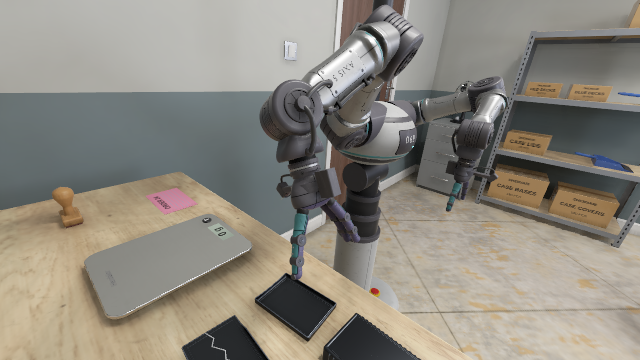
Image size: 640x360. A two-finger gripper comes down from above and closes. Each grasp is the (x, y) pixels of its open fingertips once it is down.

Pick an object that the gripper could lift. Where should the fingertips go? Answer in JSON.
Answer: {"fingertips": [[272, 325], [312, 285]]}

